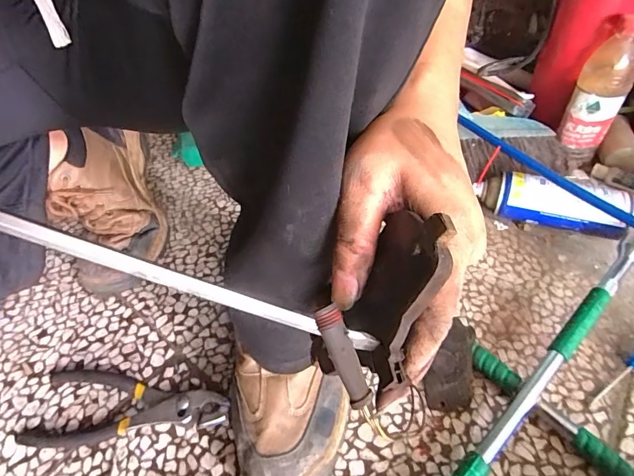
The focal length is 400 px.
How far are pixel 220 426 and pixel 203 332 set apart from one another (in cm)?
10.7

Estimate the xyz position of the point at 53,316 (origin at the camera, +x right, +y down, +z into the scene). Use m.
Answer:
(-0.316, 0.090, 0.509)

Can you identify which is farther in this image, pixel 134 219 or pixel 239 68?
pixel 134 219

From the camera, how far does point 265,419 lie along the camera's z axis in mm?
351

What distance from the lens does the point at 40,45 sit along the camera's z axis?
301 millimetres

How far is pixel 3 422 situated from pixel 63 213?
0.723 feet

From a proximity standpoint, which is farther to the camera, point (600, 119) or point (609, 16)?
point (600, 119)

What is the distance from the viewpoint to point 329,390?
373mm

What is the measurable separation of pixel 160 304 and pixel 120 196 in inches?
5.63

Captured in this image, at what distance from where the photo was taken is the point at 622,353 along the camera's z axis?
40.9cm

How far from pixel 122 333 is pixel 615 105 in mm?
721

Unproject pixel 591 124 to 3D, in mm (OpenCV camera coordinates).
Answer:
(407, -170, 551)

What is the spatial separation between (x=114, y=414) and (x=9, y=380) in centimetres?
13.2

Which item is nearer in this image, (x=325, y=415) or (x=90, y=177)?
(x=325, y=415)

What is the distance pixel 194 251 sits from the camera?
22.02 inches

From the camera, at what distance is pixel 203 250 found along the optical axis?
0.56m

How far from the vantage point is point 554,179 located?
1.573 ft

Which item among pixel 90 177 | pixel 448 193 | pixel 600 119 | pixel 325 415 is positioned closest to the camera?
pixel 448 193

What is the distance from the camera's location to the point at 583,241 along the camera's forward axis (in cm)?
50.9

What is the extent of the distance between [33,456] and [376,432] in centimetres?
31.9

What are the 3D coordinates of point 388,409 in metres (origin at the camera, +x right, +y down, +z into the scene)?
(0.071, 0.165, 0.402)

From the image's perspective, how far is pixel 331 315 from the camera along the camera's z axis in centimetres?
13.4

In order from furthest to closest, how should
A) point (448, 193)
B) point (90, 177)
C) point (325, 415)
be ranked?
point (90, 177) > point (325, 415) > point (448, 193)
